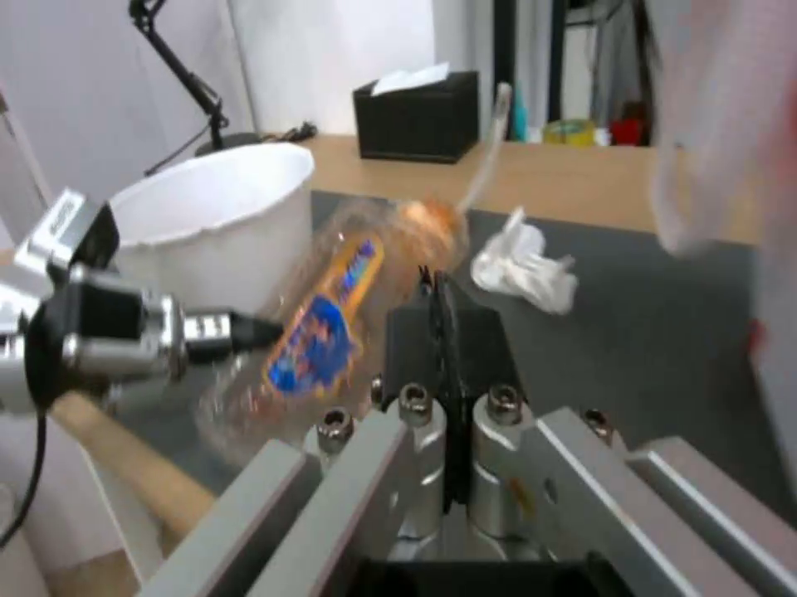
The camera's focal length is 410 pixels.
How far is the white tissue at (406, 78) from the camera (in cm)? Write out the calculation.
Actual size ≈ 13.1 cm
Edge pixels: (373, 86), (448, 70)
Size in the image = √((448 - 373)² + (86 - 70)²) = 77 px
Depth = focal length × actual size / size in the image = 410 × 13.1 / 77 = 69.8 cm
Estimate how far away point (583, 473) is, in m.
0.068
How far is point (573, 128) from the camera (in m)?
1.002
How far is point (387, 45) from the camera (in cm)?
81.9
